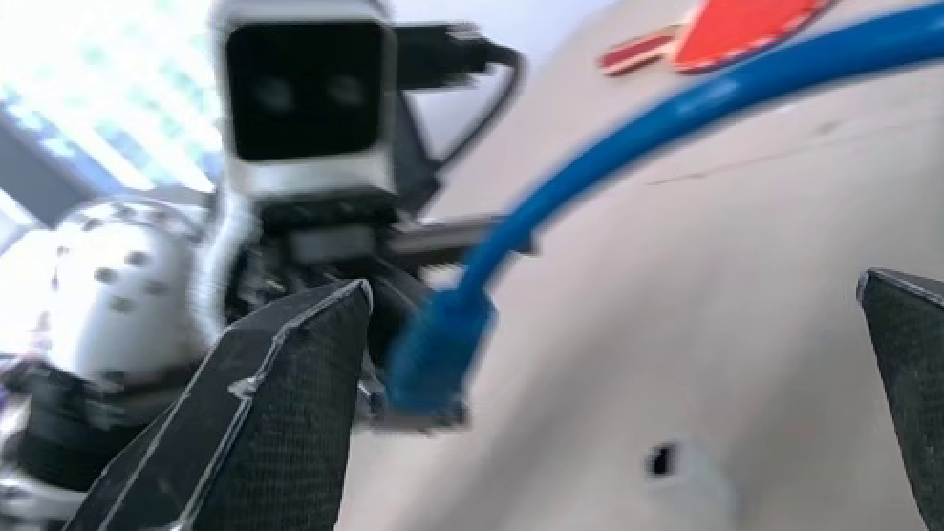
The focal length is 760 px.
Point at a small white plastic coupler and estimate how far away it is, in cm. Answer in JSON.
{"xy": [692, 486], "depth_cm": 23.7}
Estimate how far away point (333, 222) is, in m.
0.20
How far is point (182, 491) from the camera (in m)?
0.06
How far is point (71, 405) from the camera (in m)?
0.27
